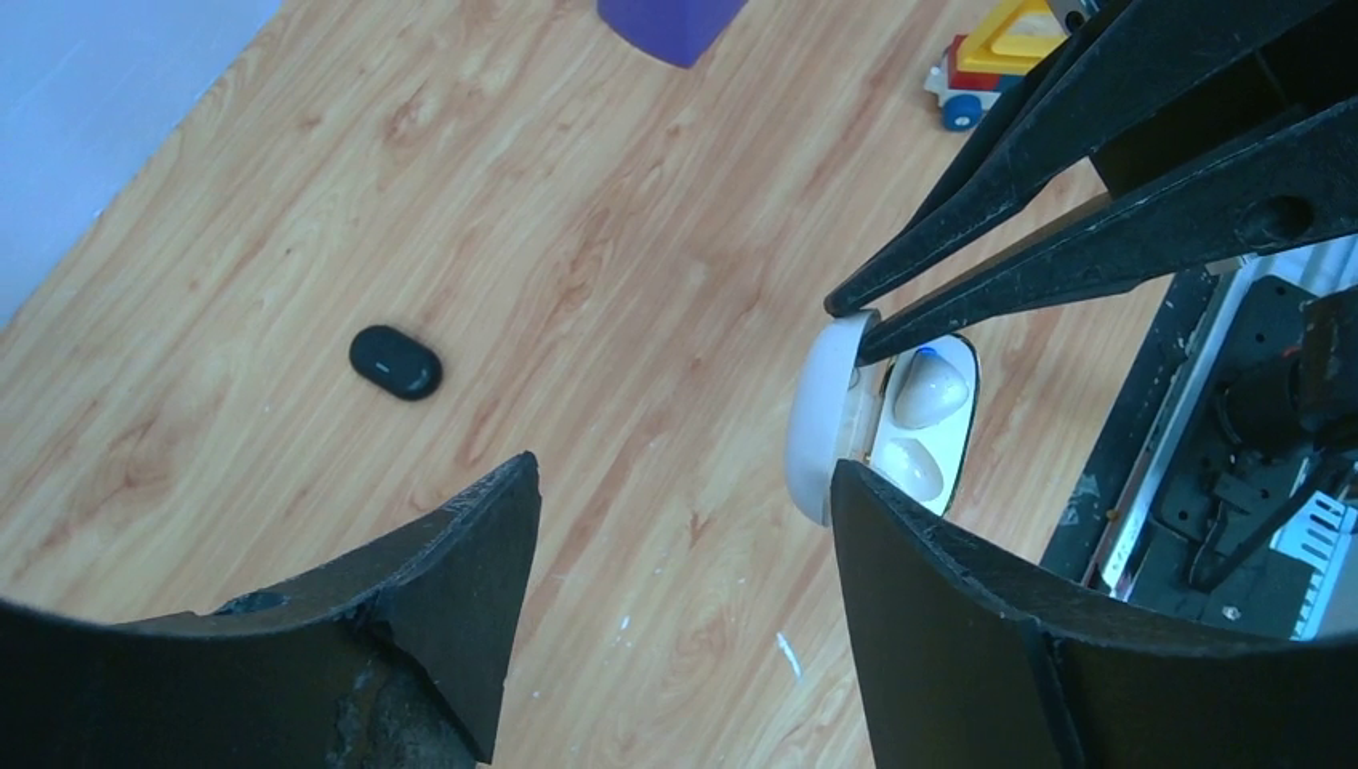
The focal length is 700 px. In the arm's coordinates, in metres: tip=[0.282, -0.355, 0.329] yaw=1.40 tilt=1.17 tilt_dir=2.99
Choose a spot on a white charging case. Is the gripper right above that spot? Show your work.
White charging case: pixel (846, 425)
Going straight down, the gripper lands at: (707, 549)
Offset right in the image ~ 0.037 m
Offset up in the image ~ 0.013 m
Image right, in the arm's axes = (cos(yaw), sin(yaw)) = (cos(1.40), sin(1.40)) = (0.170, 0.985)
Image up, in the arm's axes = (-sin(yaw), cos(yaw)) = (-0.985, 0.170)
Move = offset right * image right + offset up * image up = 0.037 * (0.170, 0.985) + 0.013 * (-0.985, 0.170) = (-0.007, 0.039) m
New position = tip + move = (0.282, -0.355) + (-0.007, 0.039) = (0.275, -0.316) m
Length of the move = sqrt((-0.007)**2 + 0.039**2) = 0.040 m
Lined up (within 0.02 m)? 0.040 >= 0.02, so no
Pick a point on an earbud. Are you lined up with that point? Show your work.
Earbud: pixel (936, 391)
Going straight down, the gripper lands at: (707, 549)
Offset right in the image ~ 0.058 m
Offset up in the image ~ 0.020 m
Image right, in the arm's axes = (cos(yaw), sin(yaw)) = (cos(1.40), sin(1.40)) = (0.170, 0.985)
Image up, in the arm's axes = (-sin(yaw), cos(yaw)) = (-0.985, 0.170)
Move = offset right * image right + offset up * image up = 0.058 * (0.170, 0.985) + 0.020 * (-0.985, 0.170) = (-0.010, 0.061) m
New position = tip + move = (0.282, -0.355) + (-0.010, 0.061) = (0.272, -0.294) m
Length of the move = sqrt((-0.010)**2 + 0.061**2) = 0.062 m
Lined up (within 0.02 m)? 0.062 >= 0.02, so no
